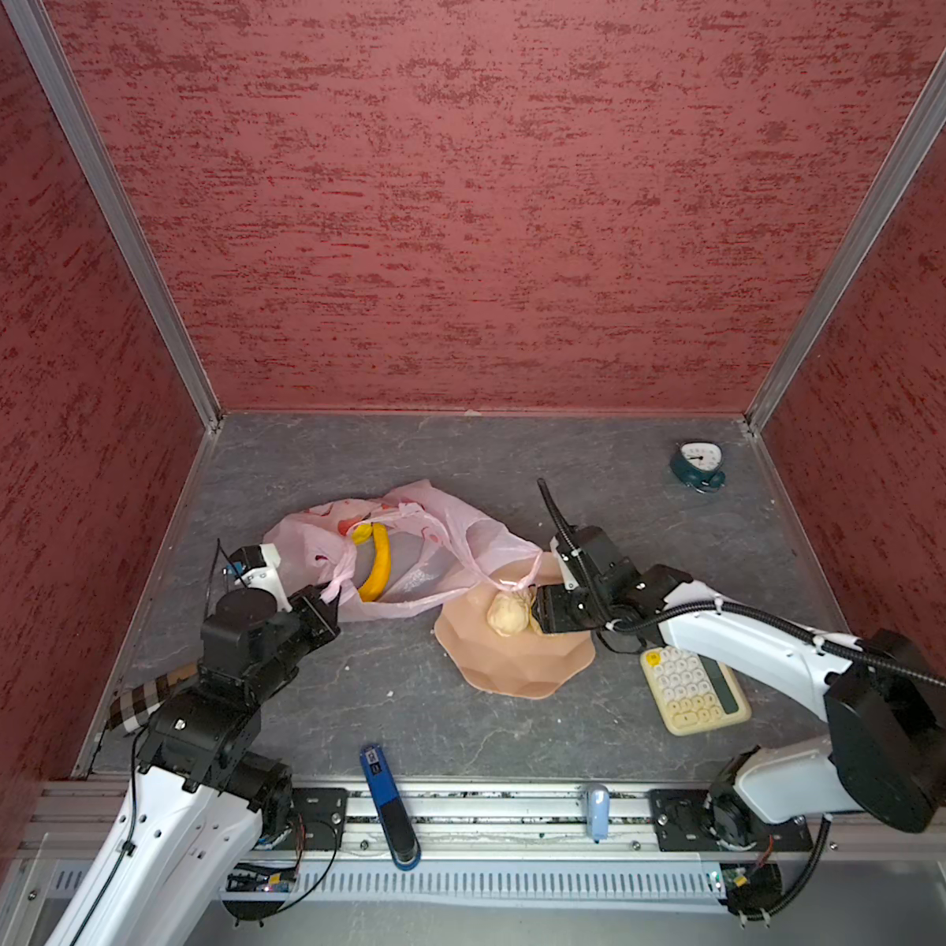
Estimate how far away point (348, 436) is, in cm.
120.3
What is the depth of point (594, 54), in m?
0.75
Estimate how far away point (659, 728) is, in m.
0.83
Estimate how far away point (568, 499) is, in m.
1.11
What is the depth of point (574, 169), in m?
0.86
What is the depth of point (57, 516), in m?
0.80
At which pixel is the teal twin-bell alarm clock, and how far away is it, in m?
(698, 465), 1.101 m
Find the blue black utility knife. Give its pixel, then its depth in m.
(403, 846), 0.694 m
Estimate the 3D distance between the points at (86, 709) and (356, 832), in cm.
46.3
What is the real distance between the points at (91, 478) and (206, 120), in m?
0.56
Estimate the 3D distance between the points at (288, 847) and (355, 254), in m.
0.89
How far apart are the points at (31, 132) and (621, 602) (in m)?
0.95
